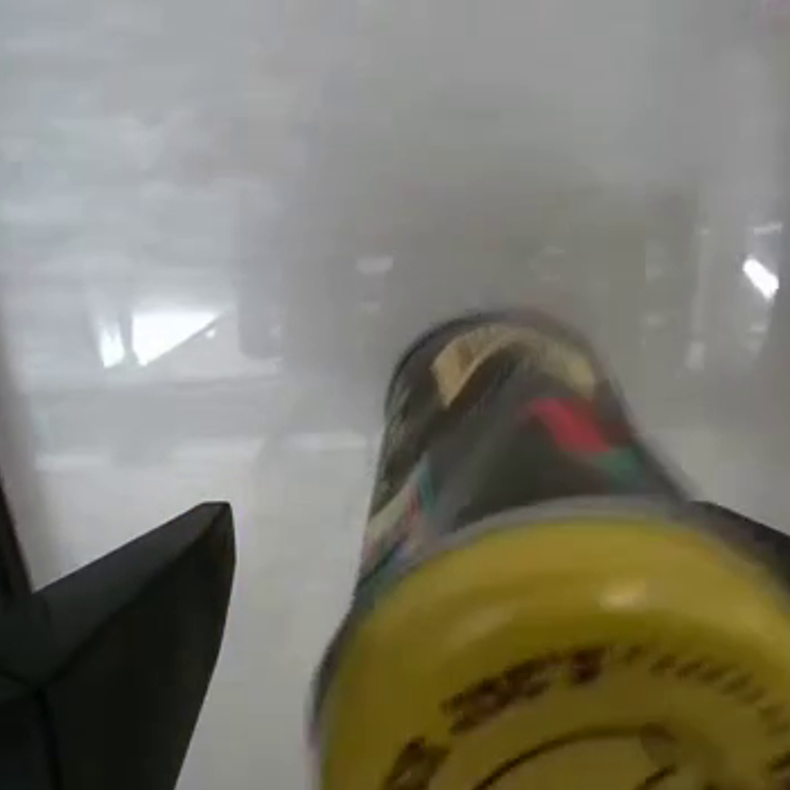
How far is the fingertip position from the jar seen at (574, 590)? 5.8 cm
